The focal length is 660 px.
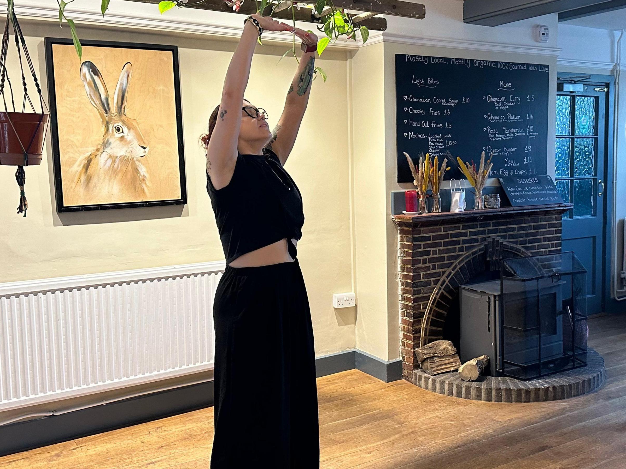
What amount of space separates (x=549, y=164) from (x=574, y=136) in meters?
0.87

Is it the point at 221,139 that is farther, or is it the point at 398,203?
the point at 398,203

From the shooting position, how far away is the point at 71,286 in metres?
3.71

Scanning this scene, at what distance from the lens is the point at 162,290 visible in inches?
156

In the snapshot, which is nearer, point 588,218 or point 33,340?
point 33,340

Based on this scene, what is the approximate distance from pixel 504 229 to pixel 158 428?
2.73 m

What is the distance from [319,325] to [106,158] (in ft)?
6.06

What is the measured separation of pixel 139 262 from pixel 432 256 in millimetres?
1900

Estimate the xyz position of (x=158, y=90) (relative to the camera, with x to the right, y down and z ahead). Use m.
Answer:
(-0.91, -0.86, 4.02)

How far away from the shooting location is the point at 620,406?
12.8 feet

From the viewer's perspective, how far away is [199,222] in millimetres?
4257

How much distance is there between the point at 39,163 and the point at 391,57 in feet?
8.68

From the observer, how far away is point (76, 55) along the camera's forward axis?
3.75 metres

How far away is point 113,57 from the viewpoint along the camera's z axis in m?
3.87

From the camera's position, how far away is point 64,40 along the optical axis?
12.2ft

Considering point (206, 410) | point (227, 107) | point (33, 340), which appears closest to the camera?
point (227, 107)

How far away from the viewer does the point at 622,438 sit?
3461 mm

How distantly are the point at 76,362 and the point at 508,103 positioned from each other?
3.41 m

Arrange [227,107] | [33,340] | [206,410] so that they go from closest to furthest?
[227,107] → [33,340] → [206,410]

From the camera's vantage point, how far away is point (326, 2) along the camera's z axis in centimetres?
222

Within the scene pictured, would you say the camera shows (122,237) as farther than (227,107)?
Yes

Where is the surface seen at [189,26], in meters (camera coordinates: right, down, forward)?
(-0.72, -1.24, 3.99)

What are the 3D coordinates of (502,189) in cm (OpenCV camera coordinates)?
(142, -34, 487)
